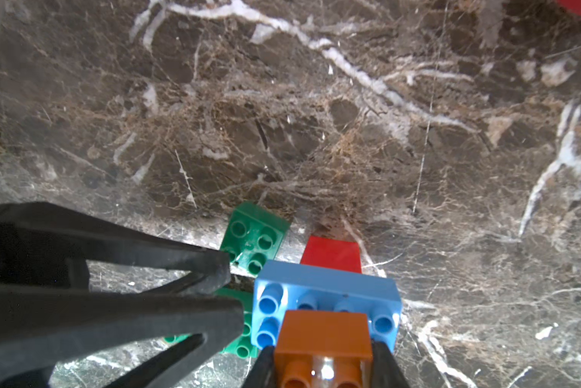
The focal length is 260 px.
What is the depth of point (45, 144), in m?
0.165
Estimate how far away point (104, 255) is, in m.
0.105
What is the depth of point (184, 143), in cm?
15.8
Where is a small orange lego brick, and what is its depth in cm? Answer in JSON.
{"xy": [324, 342], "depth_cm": 8.6}
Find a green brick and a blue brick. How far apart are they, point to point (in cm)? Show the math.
Green brick: at (258, 230), depth ≈ 14.7 cm
Blue brick: at (291, 286), depth ≈ 11.0 cm
Gap across the image ≈ 3.1 cm
Depth gap = 14.7 - 11.0 = 3.7 cm
Total distance = √(gap across the image² + depth gap²) = √(3.1² + 3.7²) = 4.8 cm
